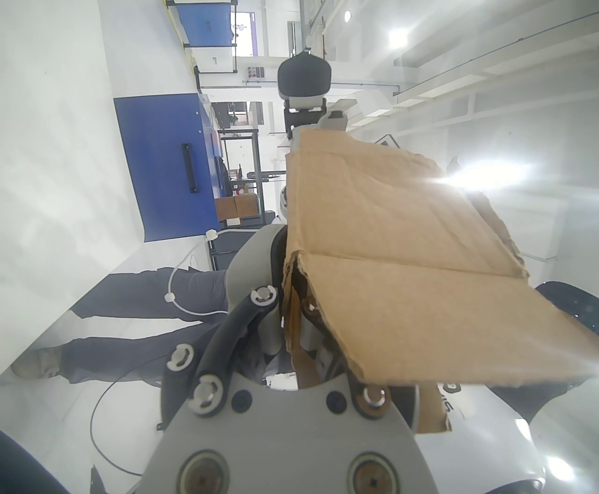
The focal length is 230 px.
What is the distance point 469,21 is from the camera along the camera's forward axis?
349.6 cm

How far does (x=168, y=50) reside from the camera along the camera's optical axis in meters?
3.61

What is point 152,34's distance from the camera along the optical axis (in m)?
2.83

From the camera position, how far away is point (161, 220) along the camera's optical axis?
66.9 cm

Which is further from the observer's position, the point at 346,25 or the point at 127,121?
the point at 346,25

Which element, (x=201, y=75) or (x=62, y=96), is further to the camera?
(x=201, y=75)

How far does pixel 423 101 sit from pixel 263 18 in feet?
15.31

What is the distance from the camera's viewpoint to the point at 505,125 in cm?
398.1

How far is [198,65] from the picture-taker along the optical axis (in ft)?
18.27

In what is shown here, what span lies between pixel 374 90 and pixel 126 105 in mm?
7263

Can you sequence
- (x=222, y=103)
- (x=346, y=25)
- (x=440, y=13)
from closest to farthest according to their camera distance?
(x=440, y=13) < (x=346, y=25) < (x=222, y=103)

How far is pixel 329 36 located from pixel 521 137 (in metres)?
5.36

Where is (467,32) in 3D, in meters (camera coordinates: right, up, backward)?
(3.252, 3.970, -3.679)

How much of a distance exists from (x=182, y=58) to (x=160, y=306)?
5959mm

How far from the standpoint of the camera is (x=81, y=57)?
1.249 feet

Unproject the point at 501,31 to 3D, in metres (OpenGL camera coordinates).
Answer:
(3.437, 3.530, -3.131)

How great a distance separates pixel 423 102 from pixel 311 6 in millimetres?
3750

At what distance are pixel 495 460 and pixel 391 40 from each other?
704.0 cm

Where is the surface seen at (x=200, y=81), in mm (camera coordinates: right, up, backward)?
(-2480, 4510, -5908)

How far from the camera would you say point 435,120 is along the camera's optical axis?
5462mm

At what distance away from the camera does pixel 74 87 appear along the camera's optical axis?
1.184 ft

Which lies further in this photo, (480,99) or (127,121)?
(480,99)

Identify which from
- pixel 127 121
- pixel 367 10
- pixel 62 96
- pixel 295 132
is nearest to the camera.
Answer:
pixel 295 132
